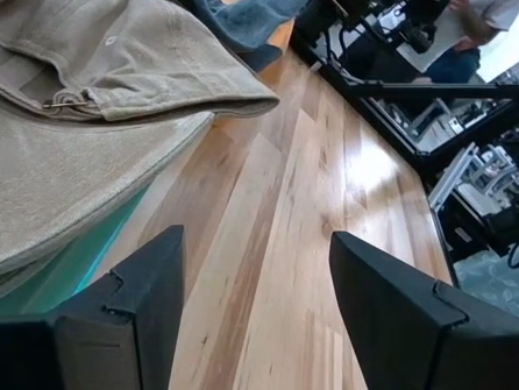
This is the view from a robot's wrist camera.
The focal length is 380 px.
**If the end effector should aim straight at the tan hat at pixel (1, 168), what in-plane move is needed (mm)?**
103 mm to the left, 11 mm up

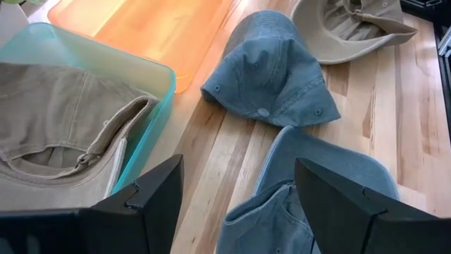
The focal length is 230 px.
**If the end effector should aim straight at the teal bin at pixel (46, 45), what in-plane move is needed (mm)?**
240 mm to the left, 57 mm up

